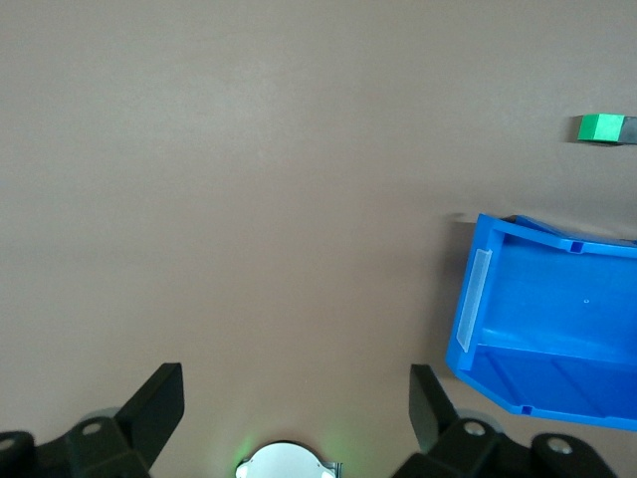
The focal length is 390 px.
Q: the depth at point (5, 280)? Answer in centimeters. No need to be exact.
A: 67
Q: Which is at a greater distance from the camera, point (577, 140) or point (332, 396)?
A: point (332, 396)
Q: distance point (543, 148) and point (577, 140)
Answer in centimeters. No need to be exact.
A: 5
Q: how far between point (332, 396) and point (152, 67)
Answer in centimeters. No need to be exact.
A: 61
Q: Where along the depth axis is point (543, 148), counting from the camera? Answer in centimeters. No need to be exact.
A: 56
